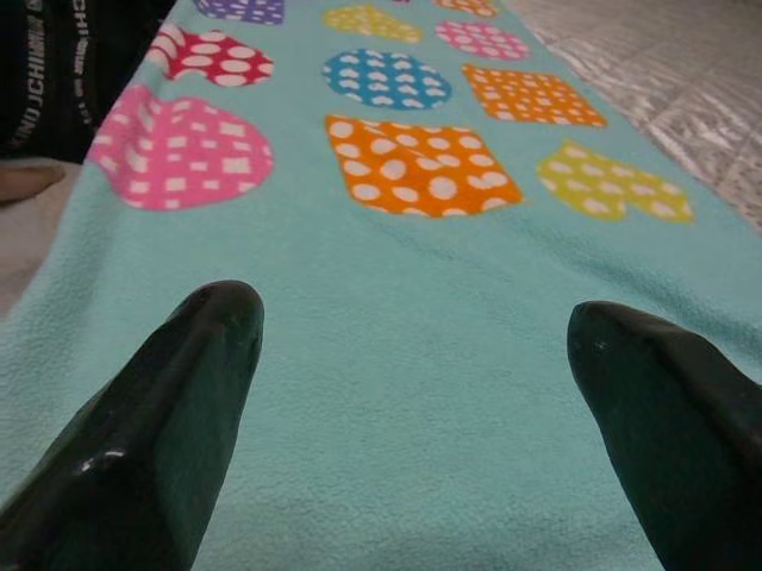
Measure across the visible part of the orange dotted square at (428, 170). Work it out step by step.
Physical size ≈ 13.3 cm
Endpoints: (340, 162), (511, 179)
Apparent size = sqrt((511 - 340)^2 + (179 - 162)^2) = 172 px
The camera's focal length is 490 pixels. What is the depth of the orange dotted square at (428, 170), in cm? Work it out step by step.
Depth = focal length * physical size / apparent size = 490 * 13.3 / 172 = 37.9 cm
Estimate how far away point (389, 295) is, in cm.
26.0
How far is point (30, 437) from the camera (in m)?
0.174
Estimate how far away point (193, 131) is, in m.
0.345
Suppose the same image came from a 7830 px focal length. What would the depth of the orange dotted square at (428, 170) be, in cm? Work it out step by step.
Depth = focal length * physical size / apparent size = 7830 * 13.3 / 172 = 605.5 cm
